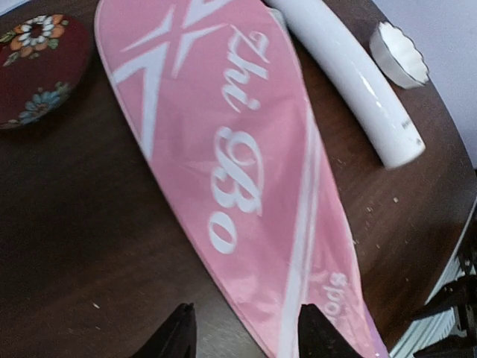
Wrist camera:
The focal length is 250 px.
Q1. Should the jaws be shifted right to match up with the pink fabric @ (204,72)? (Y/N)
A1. N

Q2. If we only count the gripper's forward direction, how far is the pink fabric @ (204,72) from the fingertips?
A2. 0.192 meters

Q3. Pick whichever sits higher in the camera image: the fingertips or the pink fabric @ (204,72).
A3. the pink fabric @ (204,72)

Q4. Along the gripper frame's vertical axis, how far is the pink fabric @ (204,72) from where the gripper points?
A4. 0.095 meters up

